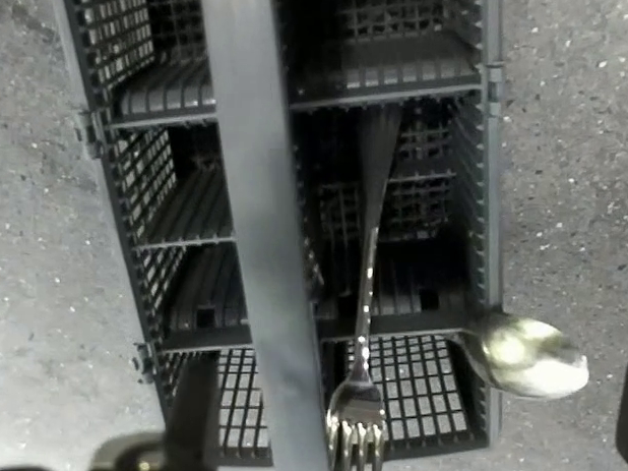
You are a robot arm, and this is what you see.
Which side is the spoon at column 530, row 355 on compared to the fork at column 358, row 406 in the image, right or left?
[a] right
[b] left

[a] right

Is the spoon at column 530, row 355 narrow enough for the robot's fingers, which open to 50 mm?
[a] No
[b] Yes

[b] Yes

